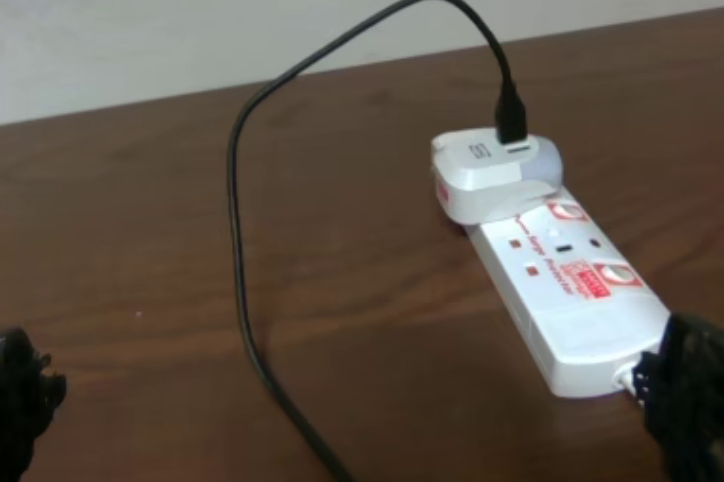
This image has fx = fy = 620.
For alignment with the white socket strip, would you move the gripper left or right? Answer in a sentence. Pretty sure it's right.
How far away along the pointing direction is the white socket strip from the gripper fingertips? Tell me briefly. 0.154 m from the fingertips.
